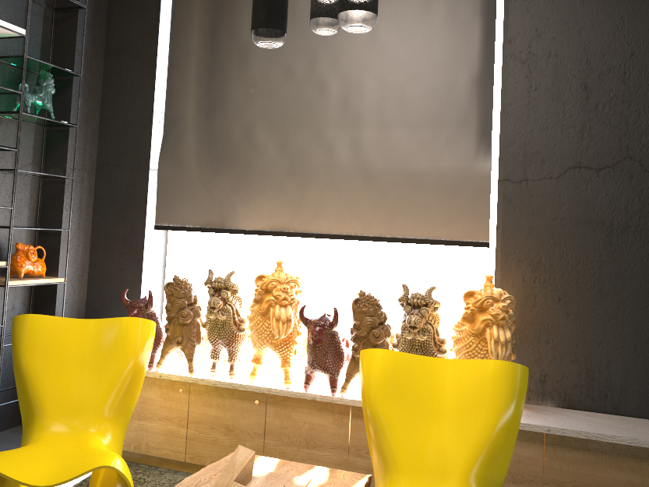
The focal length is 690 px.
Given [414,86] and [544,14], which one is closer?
[544,14]

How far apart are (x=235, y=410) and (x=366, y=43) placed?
88.4 inches

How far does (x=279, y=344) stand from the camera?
3577 millimetres

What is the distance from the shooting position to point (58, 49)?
4.51 meters

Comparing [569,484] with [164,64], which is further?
[164,64]

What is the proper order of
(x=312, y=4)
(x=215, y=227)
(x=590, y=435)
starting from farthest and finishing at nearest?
(x=215, y=227)
(x=590, y=435)
(x=312, y=4)

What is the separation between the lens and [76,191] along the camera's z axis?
4.58 m

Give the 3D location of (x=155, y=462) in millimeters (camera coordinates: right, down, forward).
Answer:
(-931, 1200, 3890)

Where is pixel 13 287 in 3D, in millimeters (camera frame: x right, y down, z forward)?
(-1964, 279, 4363)

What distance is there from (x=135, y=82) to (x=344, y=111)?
5.05 ft

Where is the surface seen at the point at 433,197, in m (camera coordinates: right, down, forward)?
(0.63, -0.27, 3.96)

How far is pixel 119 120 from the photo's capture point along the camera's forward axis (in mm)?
4687

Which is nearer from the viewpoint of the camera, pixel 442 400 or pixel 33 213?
pixel 442 400

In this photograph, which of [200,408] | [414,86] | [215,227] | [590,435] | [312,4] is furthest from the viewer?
[215,227]

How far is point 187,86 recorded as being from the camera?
178 inches

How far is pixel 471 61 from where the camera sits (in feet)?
12.8

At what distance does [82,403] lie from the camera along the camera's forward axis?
3.15 meters

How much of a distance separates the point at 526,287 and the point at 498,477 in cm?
123

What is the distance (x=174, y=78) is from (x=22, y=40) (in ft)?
3.16

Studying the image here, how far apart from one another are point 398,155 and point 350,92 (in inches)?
19.7

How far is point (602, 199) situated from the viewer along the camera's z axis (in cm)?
346

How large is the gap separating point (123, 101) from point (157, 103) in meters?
0.25

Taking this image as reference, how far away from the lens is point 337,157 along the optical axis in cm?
415
